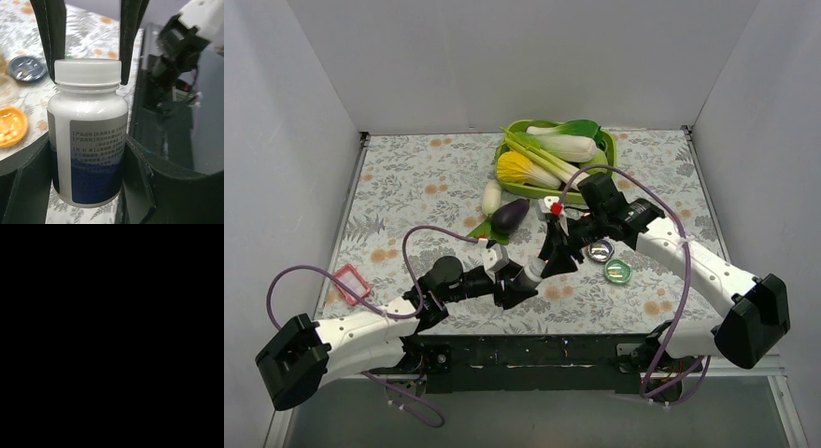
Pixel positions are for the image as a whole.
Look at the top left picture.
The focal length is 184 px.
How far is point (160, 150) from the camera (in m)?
0.341
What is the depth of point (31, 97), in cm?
35.1
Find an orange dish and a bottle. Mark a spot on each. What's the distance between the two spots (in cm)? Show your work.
Orange dish: at (2, 126), depth ≈ 29.7 cm
Bottle: at (87, 140), depth ≈ 9.6 cm
Offset in the image plane ≈ 14.1 cm
Depth offset = 29.7 - 9.6 = 20.1 cm
Distance = √(offset in the image plane² + depth offset²) = √(14.1² + 20.1²) = 24.6 cm
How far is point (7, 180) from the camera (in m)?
0.063
